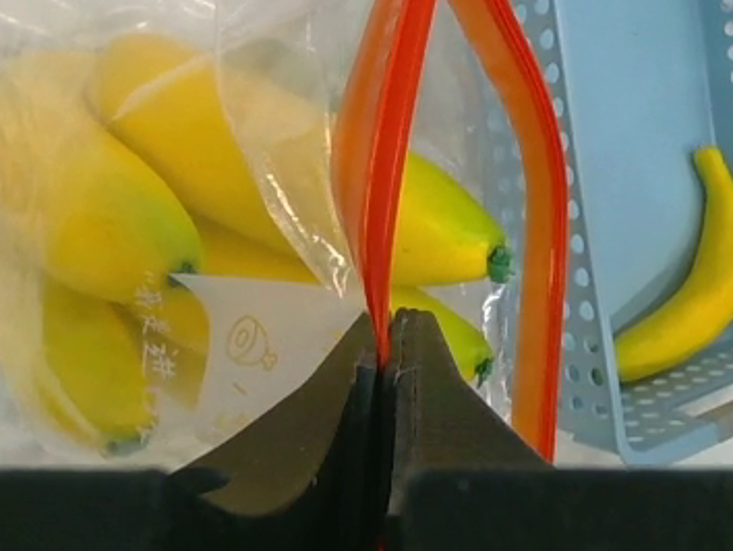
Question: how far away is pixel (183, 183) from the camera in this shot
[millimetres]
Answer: Its depth is about 231 mm.

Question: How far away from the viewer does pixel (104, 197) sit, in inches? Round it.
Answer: The camera is 9 in from pixel (104, 197).

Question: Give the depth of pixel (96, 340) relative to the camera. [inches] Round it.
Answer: Estimated at 9 in.

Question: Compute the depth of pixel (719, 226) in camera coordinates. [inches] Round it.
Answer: About 18 in.

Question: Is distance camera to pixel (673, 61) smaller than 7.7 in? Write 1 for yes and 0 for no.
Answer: 0

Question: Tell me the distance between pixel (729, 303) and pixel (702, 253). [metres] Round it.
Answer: Straight line: 0.03 m.

